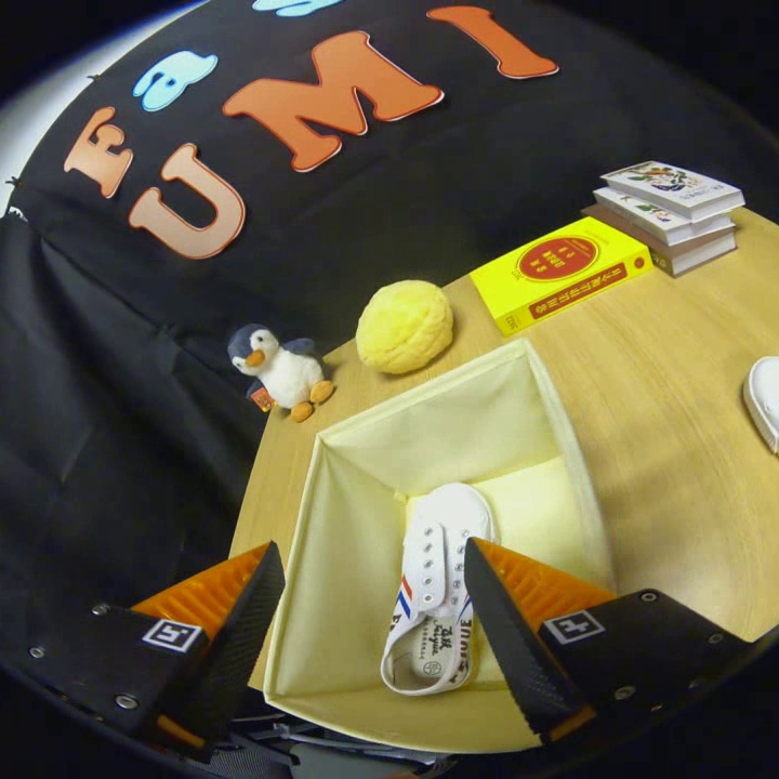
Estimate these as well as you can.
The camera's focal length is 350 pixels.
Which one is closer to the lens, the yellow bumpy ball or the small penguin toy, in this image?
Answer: The yellow bumpy ball.
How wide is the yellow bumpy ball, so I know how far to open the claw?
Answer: Roughly 14.7 centimeters.
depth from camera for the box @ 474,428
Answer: Roughly 27.6 centimeters.
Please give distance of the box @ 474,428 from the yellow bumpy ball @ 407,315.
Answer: Roughly 28.1 centimeters.
